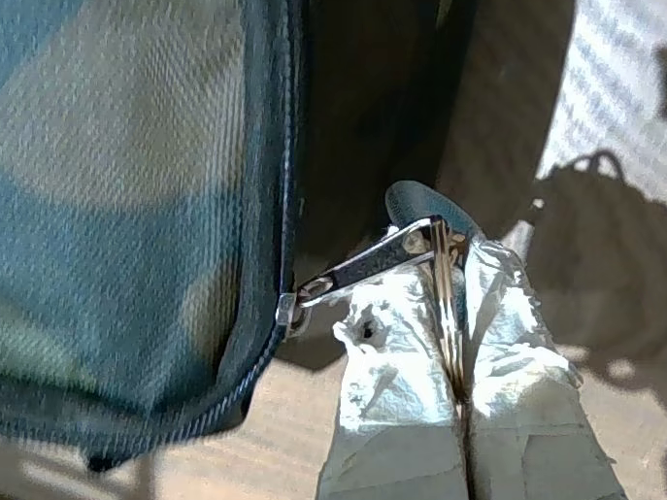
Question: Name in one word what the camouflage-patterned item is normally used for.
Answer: Carrying

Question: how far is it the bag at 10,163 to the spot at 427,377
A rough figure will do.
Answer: 3 inches

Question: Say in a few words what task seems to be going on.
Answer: Pulling a zipper on a bag

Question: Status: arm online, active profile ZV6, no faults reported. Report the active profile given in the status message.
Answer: The active profile is ZV6.

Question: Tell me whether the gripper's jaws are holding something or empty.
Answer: The jaws are closed on a zipper pull.

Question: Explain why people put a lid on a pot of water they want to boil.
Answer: A lid traps heat, so the water boils sooner.

